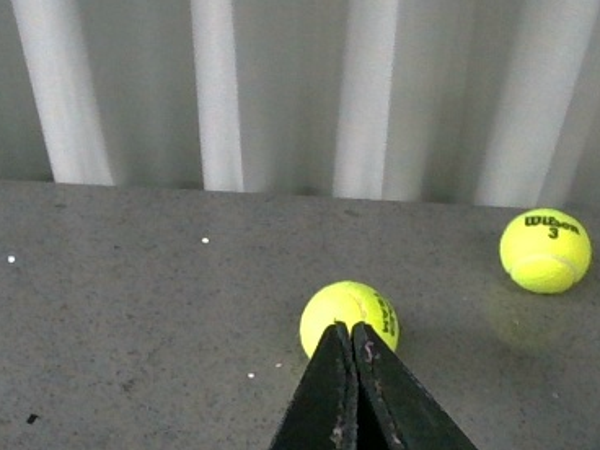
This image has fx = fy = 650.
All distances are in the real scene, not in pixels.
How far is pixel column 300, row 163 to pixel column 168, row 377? roughly 27.2 cm
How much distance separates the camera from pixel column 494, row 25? Around 55.3 cm.
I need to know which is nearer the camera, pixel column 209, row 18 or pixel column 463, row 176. Pixel column 209, row 18, by the look of it.
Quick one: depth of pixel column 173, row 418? Approximately 42.7 cm.
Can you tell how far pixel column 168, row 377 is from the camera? Estimated at 45.3 cm.
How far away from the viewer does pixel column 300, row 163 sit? It's 64.8 cm away.
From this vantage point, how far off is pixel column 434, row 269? It's about 57.0 cm away.
